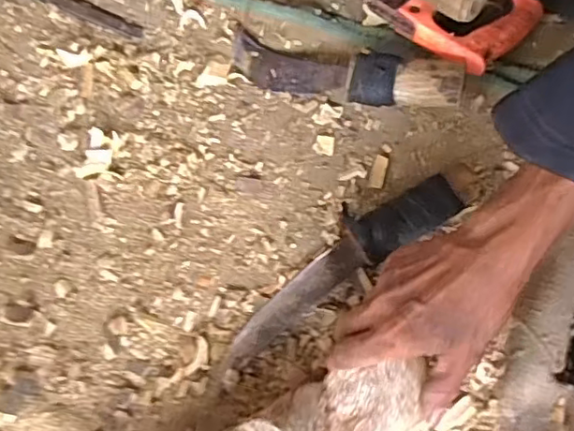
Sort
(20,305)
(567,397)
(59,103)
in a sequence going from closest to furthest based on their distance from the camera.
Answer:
(567,397)
(20,305)
(59,103)

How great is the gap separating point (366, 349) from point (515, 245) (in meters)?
0.126

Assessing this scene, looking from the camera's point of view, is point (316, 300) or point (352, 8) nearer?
point (316, 300)

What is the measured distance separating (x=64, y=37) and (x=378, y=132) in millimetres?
350

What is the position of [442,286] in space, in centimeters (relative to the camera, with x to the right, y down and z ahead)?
(10.6, 4.8, 40.9)

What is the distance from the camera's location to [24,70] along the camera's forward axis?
631 millimetres

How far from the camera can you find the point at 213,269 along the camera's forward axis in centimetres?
55.9

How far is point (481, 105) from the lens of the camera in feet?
1.963

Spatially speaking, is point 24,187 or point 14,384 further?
point 24,187

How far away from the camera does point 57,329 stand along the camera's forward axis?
547mm

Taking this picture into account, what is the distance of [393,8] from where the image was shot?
0.602 m

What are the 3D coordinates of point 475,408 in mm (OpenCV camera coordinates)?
(160, 164, 508)

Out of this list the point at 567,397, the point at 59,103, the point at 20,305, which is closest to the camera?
the point at 567,397

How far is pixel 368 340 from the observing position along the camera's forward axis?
1.408 ft

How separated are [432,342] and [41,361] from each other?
345 millimetres

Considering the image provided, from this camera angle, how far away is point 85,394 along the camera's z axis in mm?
523

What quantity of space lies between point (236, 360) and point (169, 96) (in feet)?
0.906

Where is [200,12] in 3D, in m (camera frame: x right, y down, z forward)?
(-0.093, -0.218, 0.643)

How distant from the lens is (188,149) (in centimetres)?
59.8

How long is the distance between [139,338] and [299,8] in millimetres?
369

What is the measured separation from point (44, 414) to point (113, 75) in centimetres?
33.6

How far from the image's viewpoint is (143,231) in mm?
573

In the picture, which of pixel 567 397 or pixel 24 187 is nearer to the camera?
pixel 567 397
